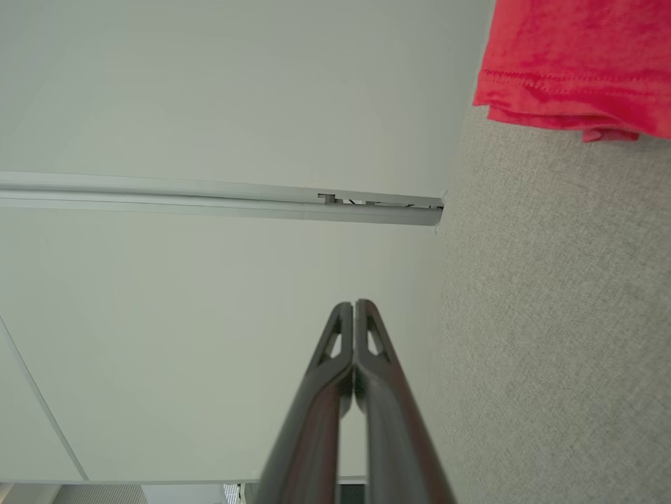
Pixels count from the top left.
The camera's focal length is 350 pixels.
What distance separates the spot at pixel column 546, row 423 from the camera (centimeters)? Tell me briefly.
About 18.1 cm from the camera.
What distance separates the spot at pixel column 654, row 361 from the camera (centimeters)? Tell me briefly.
About 12.8 cm from the camera.
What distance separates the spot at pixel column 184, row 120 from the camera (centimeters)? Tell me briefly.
About 55.8 cm from the camera.
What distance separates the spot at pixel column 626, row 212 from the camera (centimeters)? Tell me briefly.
About 15.2 cm from the camera.
